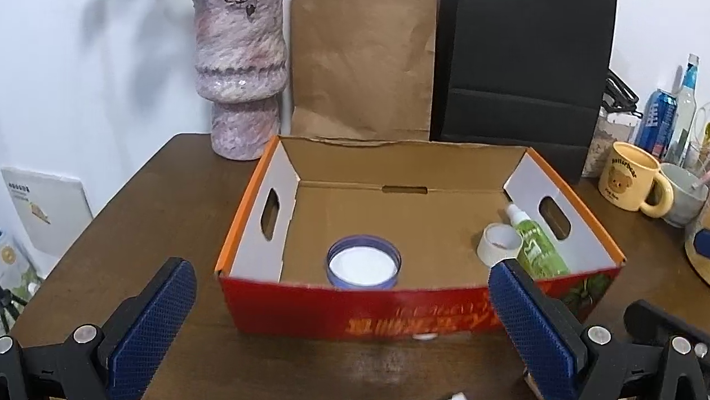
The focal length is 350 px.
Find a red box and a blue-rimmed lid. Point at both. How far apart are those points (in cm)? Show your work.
Red box: at (429, 198), depth ~ 41.9 cm
Blue-rimmed lid: at (358, 262), depth ~ 31.5 cm
Offset across the image ~ 10.5 cm
Depth offset = 41.9 - 31.5 = 10.4 cm
Distance = sqrt(offset across the image**2 + depth offset**2) = sqrt(10.5**2 + 10.4**2) = 14.8 cm
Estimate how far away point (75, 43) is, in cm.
51.9
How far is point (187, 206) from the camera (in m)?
0.387
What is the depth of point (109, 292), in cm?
25.5
